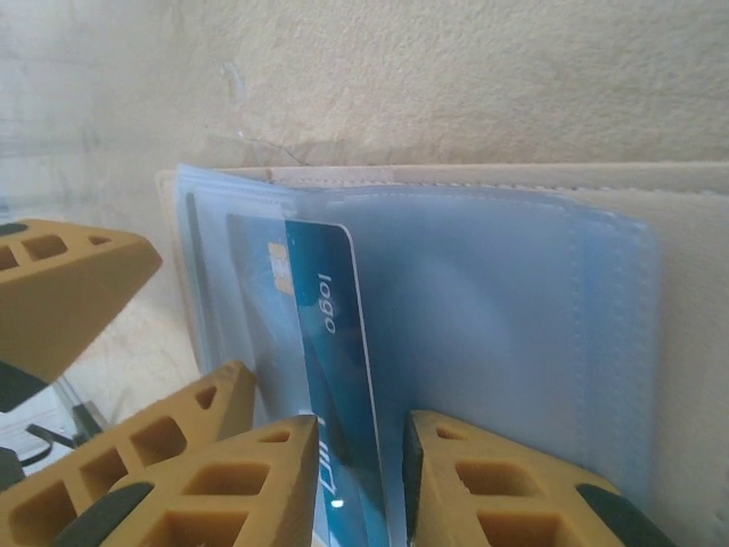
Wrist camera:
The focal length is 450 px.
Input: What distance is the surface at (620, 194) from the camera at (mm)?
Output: 60
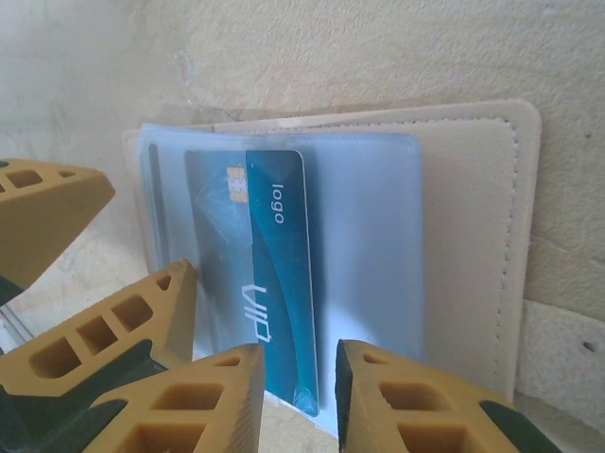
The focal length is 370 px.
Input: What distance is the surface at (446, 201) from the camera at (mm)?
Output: 86
